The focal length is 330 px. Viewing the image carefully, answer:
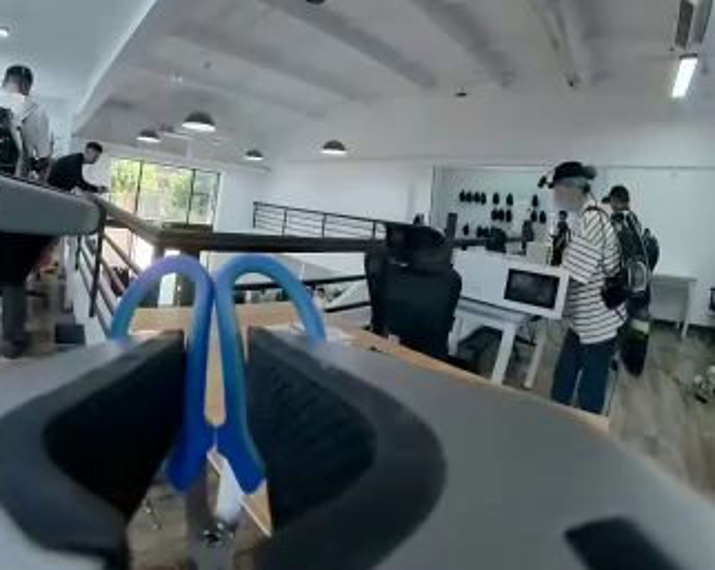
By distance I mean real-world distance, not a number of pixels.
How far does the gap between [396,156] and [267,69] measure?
3.172 m

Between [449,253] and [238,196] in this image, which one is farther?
[238,196]

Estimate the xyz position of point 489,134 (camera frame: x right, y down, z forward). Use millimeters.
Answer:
(2630, -2601, 6171)

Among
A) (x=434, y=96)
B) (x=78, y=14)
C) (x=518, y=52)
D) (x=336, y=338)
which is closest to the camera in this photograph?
(x=336, y=338)

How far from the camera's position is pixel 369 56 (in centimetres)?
445.5

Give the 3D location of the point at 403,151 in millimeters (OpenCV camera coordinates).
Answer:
(1038, -2603, 6759)

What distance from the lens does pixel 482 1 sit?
10.161 feet

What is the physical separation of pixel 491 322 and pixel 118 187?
275.24 inches

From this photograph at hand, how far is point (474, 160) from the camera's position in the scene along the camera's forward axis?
6.373 metres

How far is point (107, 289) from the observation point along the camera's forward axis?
186.8cm

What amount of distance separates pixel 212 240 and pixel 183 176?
20.406 feet

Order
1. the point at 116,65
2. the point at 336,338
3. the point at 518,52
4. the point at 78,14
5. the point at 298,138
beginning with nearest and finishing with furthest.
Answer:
the point at 336,338, the point at 116,65, the point at 78,14, the point at 518,52, the point at 298,138

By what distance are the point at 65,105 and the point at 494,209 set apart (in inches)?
322.87

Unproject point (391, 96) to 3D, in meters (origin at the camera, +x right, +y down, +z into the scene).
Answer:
(0.948, -3.783, 6.536)

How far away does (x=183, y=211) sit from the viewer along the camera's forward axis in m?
6.513

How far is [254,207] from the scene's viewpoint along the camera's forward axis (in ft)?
23.866

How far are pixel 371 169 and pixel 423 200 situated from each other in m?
1.227

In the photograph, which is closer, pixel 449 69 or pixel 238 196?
pixel 449 69

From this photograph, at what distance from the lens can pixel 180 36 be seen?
337.2 cm

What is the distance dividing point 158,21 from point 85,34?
4.215 metres

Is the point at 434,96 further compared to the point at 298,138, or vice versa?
the point at 298,138

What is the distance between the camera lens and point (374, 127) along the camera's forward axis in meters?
6.763

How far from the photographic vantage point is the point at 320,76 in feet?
17.680
